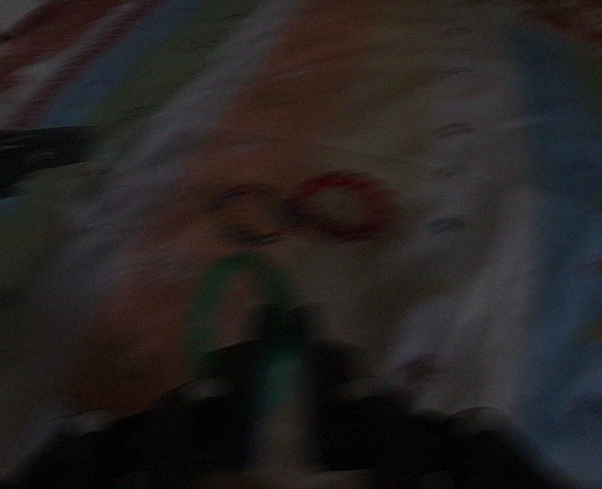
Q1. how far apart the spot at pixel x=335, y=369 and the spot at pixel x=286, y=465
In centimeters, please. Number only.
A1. 14.2

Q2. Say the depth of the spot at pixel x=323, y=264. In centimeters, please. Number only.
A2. 26.8

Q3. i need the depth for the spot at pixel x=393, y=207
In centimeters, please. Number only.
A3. 28.7

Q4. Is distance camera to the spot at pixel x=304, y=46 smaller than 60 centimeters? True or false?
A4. True.

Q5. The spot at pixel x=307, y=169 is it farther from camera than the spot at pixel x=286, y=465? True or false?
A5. True.

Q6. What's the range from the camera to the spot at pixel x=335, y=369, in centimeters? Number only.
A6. 9.0

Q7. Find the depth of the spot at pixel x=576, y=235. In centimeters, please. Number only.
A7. 25.5

